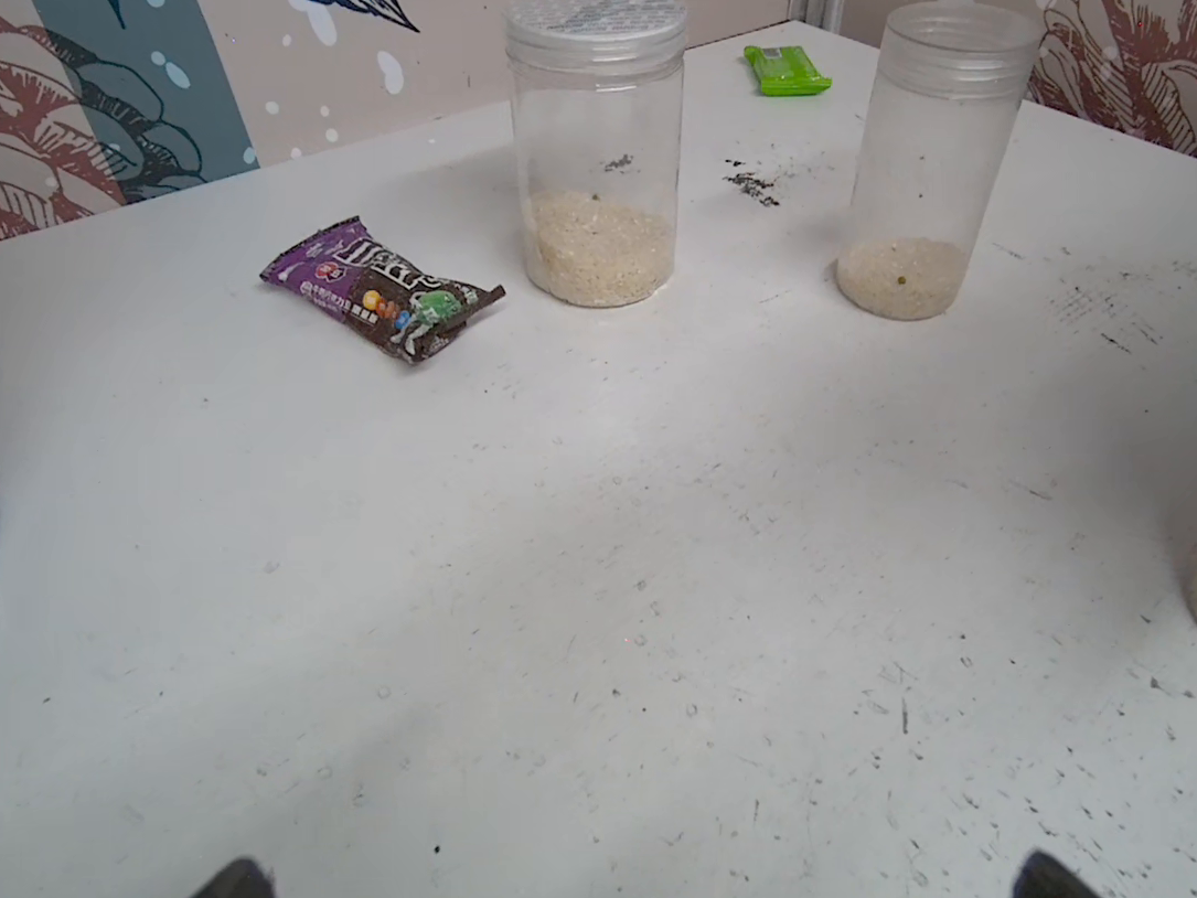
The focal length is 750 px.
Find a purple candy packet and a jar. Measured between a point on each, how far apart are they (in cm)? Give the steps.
Purple candy packet: pixel (407, 308), depth ≈ 34.8 cm
Jar: pixel (590, 42), depth ≈ 30.5 cm
Gap in the image plane ≈ 12.8 cm
Depth gap = 34.8 - 30.5 = 4.3 cm
Total distance = sqrt(gap in the image plane^2 + depth gap^2) = sqrt(12.8^2 + 4.3^2) = 13.5 cm
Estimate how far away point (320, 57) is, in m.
0.530
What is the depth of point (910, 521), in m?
0.293
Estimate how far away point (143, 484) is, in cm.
30.0
